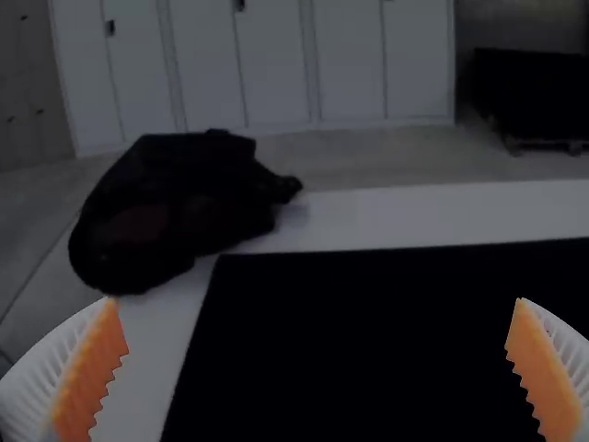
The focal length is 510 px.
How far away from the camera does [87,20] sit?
301.0 cm

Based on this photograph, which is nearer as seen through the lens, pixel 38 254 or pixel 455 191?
pixel 455 191

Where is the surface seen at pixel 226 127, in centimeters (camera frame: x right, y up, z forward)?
(-67.1, 73.0, 350.3)

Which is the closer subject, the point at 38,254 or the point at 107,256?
the point at 107,256

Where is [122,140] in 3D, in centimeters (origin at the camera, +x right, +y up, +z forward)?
(-151.2, 68.4, 355.1)

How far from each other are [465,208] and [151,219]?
603 mm

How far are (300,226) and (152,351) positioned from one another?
0.398 metres

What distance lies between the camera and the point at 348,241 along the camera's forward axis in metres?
0.920

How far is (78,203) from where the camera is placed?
118.81 inches

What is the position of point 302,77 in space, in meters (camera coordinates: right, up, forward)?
(-0.128, 1.026, 3.293)

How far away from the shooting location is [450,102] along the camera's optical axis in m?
3.348

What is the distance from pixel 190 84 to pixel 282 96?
66.0 centimetres

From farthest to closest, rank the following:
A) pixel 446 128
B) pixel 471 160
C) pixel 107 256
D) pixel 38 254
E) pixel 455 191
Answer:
1. pixel 446 128
2. pixel 471 160
3. pixel 38 254
4. pixel 455 191
5. pixel 107 256

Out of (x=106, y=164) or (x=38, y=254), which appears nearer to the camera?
(x=38, y=254)

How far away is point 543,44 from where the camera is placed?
11.352ft

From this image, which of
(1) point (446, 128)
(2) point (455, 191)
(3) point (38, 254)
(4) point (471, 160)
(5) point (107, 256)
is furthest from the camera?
(1) point (446, 128)

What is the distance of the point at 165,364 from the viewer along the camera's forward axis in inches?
26.76

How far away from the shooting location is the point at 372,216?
0.993m

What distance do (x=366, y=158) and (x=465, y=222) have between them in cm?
210.5

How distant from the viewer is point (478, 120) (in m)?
3.510

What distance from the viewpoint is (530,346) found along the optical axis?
0.094 m

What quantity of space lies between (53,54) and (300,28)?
1.915m

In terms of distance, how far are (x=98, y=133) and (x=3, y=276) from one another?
1.568 m
